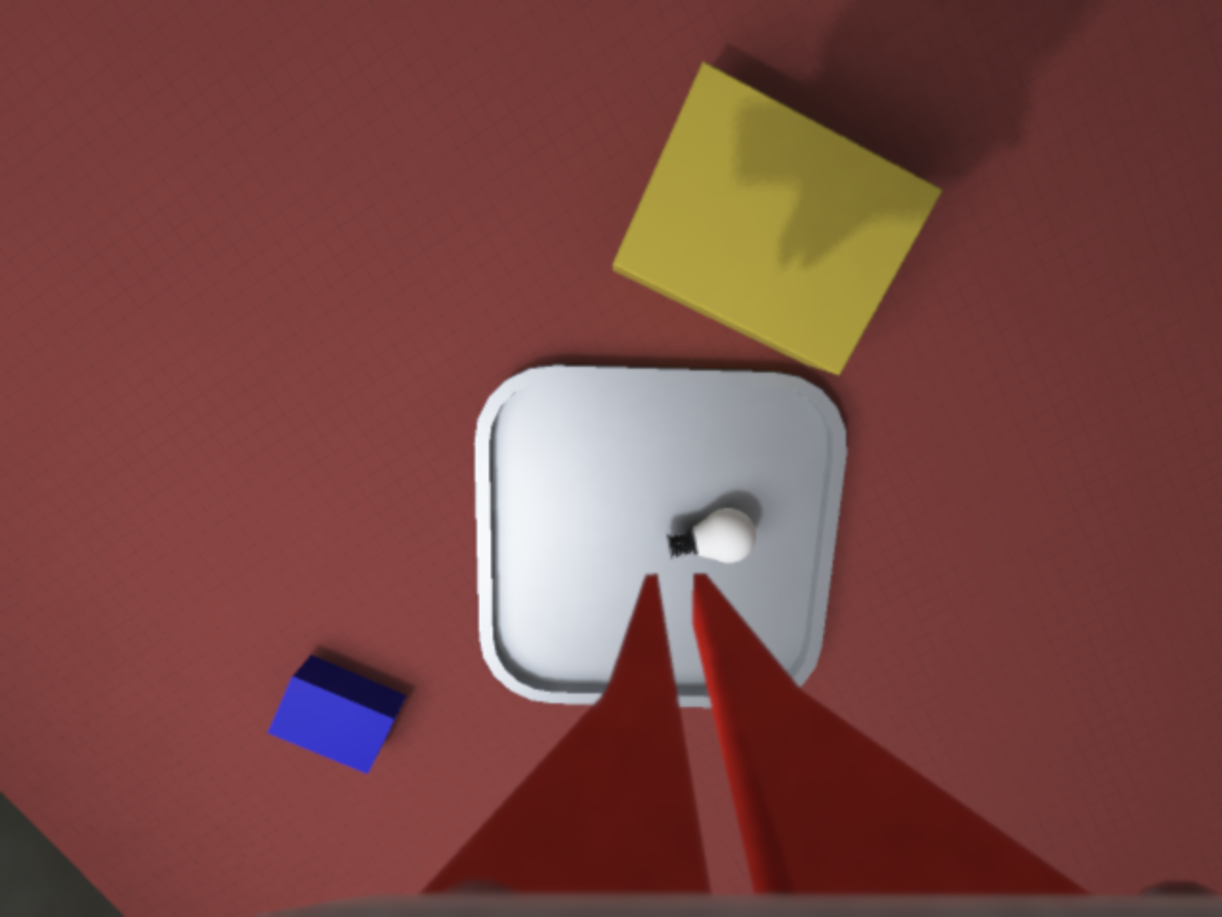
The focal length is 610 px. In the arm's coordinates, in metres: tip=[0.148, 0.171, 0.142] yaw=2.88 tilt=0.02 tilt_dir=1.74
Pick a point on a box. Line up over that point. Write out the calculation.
Box: at (772, 222)
Going straight down, the gripper lands at: (635, 411)
Error right in the picture ≈ 0.052 m
Error up in the picture ≈ 0.082 m
Picture right, in the arm's axes = (cos(yaw), sin(yaw)) = (cos(2.88), sin(2.88)) = (-0.966, 0.259)
Picture up, in the arm's axes = (-sin(yaw), cos(yaw)) = (-0.259, -0.966)
Move = error right × picture right + error up × picture up = 0.052 × (-0.966, 0.259) + 0.082 × (-0.259, -0.966) = (-0.071, -0.066) m
Goal = tip + move = (0.148, 0.171) + (-0.071, -0.066) = (0.077, 0.105) m
Distance to move = √((-0.071)² + (-0.066)²) = 0.097 m
Lined up to begin with (within 0.02 m)? 0.097 ≥ 0.02, so no
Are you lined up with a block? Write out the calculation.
Block: at (337, 713)
Going straight down, the gripper lands at: (635, 411)
Error right in the picture ≈ -0.161 m
Error up in the picture ≈ -0.158 m
Picture right, in the arm's axes = (cos(yaw), sin(yaw)) = (cos(2.88), sin(2.88)) = (-0.966, 0.259)
Picture up, in the arm's axes = (-sin(yaw), cos(yaw)) = (-0.259, -0.966)
Move = error right × picture right + error up × picture up = -0.161 × (-0.966, 0.259) + (-0.158) × (-0.259, -0.966) = (0.196, 0.111) m
Goal = tip + move = (0.148, 0.171) + (0.196, 0.111) = (0.344, 0.282) m
Distance to move = √(0.196² + 0.111²) = 0.225 m
Lined up (within 0.02 m)? 0.225 ≥ 0.02, so no
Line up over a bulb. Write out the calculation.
Bulb: at (716, 537)
Going straight down, the gripper lands at: (635, 411)
Error right in the picture ≈ 0.038 m
Error up in the picture ≈ -0.057 m
Picture right, in the arm's axes = (cos(yaw), sin(yaw)) = (cos(2.88), sin(2.88)) = (-0.966, 0.259)
Picture up, in the arm's axes = (-sin(yaw), cos(yaw)) = (-0.259, -0.966)
Move = error right × picture right + error up × picture up = 0.038 × (-0.966, 0.259) + (-0.057) × (-0.259, -0.966) = (-0.022, 0.065) m
Goal = tip + move = (0.148, 0.171) + (-0.022, 0.065) = (0.126, 0.236) m
Distance to move = √((-0.022)² + 0.065²) = 0.069 m
Lined up to begin with (within 0.02 m)? 0.069 ≥ 0.02, so no
